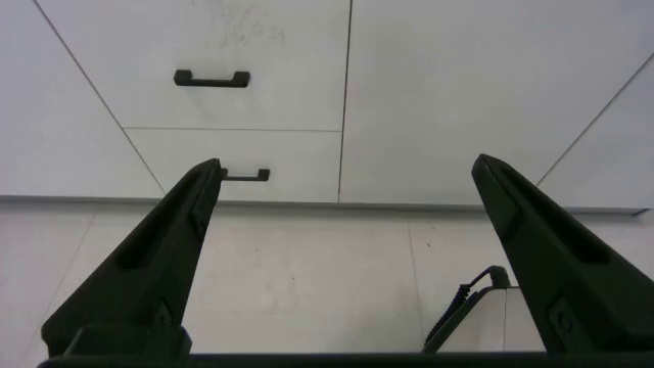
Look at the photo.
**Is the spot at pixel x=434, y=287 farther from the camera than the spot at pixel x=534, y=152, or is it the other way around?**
spot at pixel x=434, y=287

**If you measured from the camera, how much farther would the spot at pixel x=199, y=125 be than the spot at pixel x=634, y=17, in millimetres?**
147

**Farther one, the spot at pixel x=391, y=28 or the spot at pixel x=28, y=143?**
spot at pixel x=28, y=143

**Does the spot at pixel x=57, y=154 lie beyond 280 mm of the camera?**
Yes

